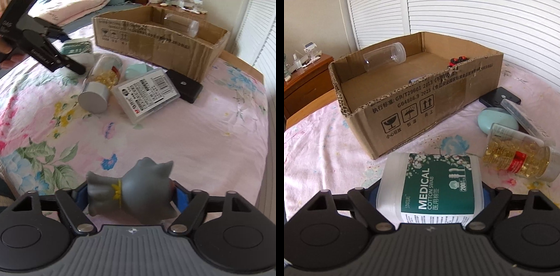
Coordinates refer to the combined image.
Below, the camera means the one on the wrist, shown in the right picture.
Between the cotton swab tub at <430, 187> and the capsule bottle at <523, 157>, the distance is 3.8 inches.
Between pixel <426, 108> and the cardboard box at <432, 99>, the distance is 0.5 inches.
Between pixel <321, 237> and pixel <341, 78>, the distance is 13.6 inches.
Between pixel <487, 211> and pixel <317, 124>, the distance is 11.8 inches.
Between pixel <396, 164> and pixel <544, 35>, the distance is 20.6 inches.
